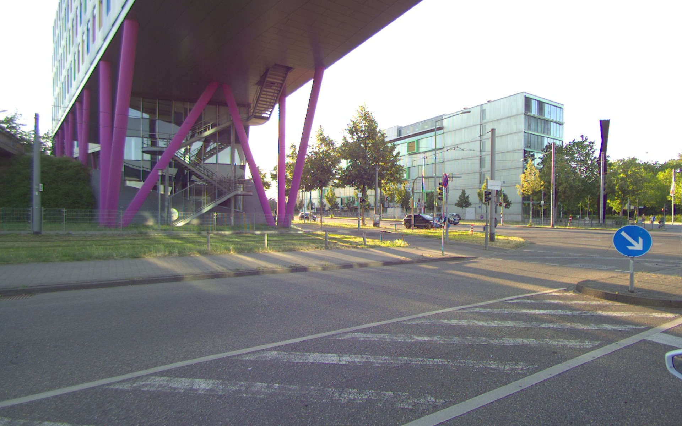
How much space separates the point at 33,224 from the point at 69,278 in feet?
48.2

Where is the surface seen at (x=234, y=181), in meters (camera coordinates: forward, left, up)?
(31.42, 9.75, 2.97)

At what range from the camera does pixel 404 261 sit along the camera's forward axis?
12013 mm

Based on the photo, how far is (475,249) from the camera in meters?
16.7

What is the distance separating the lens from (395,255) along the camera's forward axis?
12.9m

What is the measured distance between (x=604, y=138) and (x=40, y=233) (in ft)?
256

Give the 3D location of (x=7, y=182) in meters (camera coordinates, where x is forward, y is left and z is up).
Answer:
(27.73, 26.68, 2.52)

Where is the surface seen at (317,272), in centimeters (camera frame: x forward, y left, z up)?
(932, 71, -146)

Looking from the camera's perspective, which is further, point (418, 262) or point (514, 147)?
point (514, 147)

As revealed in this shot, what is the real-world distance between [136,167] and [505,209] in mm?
70283

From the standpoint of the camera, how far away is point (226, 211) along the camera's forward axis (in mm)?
35161

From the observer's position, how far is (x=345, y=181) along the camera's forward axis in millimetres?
39688

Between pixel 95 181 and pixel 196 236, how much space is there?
1926cm

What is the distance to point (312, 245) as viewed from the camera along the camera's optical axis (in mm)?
14633

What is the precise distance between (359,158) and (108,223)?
23.0 metres

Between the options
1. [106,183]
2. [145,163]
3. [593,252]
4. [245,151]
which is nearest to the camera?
[593,252]

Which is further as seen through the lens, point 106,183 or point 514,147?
point 514,147

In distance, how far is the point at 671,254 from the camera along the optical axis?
561 inches

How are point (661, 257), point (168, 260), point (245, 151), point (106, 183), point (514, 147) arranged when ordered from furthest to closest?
point (514, 147), point (245, 151), point (106, 183), point (661, 257), point (168, 260)

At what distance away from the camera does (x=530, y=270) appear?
10.1 m

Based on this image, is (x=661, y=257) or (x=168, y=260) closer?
(x=168, y=260)

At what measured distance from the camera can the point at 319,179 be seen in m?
48.2

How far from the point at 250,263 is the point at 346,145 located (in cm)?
3113
